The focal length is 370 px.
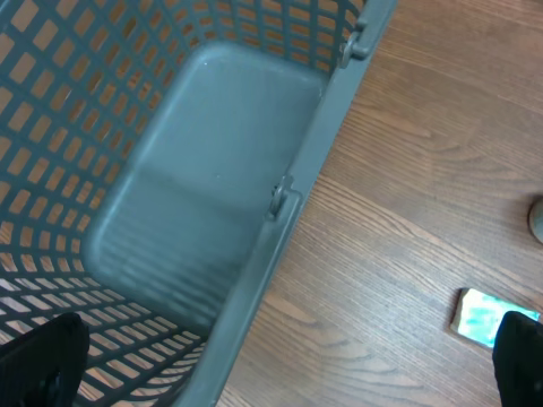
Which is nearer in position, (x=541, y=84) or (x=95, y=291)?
(x=95, y=291)

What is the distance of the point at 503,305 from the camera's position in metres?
0.388

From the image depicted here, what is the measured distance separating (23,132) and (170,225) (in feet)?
0.604

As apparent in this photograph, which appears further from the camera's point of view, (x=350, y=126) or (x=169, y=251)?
(x=350, y=126)

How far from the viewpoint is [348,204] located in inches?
18.40

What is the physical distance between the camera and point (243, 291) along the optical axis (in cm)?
18.4

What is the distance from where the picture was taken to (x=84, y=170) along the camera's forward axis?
422 mm

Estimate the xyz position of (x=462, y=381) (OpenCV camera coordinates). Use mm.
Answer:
(212, 198, 399)

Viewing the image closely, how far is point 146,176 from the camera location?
0.483 m

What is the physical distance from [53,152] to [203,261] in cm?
19.7

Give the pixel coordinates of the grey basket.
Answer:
(215,135)

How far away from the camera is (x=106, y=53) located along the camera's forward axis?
15.19 inches

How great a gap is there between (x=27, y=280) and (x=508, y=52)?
0.643m

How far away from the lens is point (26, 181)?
36.0 cm

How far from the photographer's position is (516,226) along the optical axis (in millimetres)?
433

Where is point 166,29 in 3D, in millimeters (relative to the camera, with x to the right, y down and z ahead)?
(-128, -212, 451)

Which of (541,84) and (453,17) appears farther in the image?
(453,17)

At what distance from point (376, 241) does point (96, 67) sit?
36.8 cm
